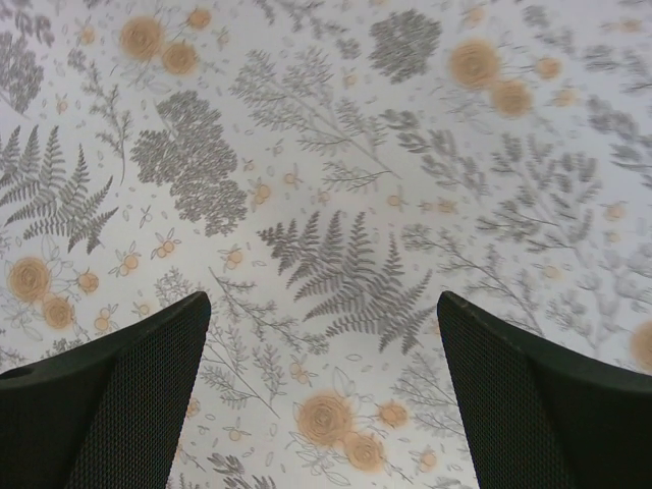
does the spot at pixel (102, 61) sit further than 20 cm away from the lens Yep.
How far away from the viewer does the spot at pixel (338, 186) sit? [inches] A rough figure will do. 13 in.
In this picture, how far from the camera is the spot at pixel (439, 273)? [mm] 322 mm.
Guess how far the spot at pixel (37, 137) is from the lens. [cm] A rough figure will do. 36 cm.
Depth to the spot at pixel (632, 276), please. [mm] 308 mm.
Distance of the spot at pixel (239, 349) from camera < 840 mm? Yep.
